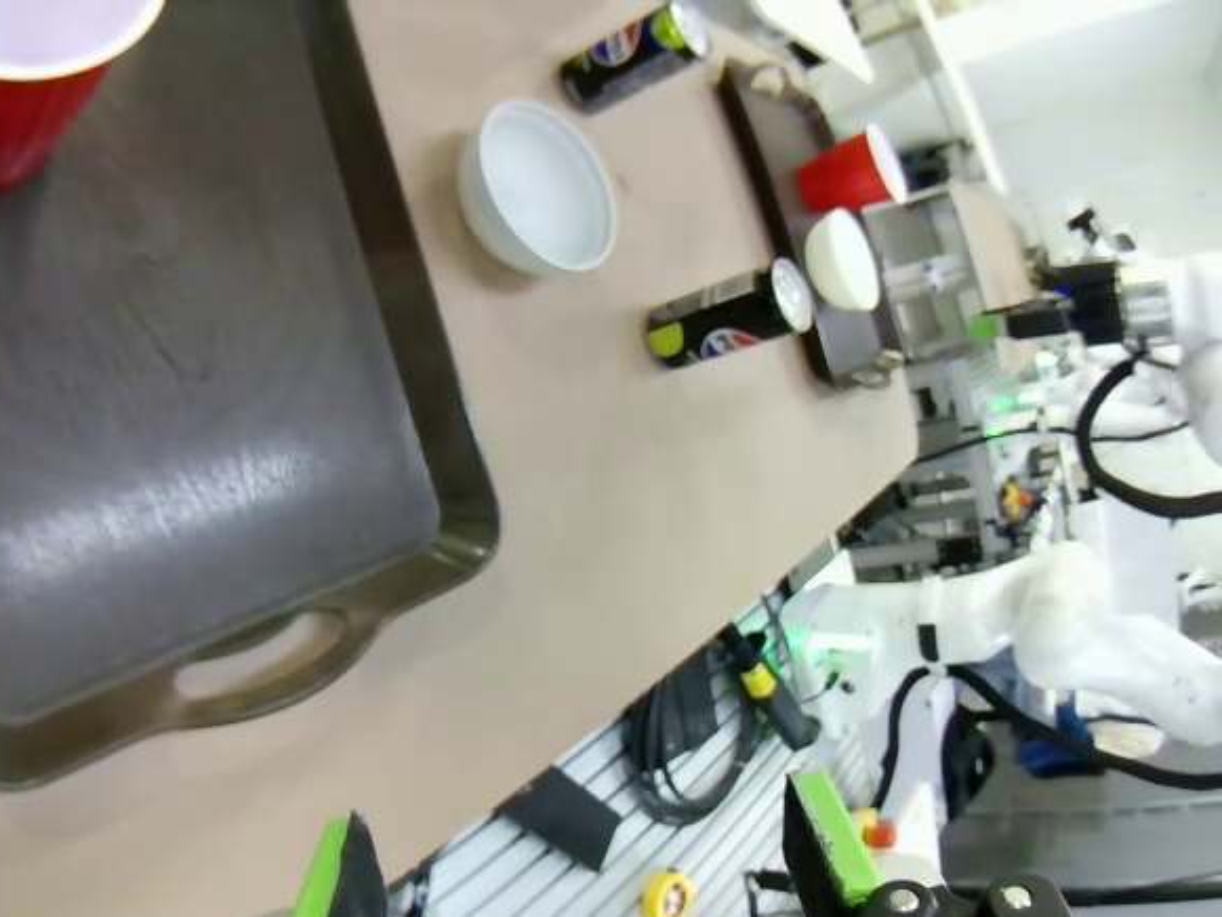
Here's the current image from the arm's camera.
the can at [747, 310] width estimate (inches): 2
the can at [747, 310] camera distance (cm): 49
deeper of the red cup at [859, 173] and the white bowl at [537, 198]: red cup
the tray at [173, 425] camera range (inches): 12
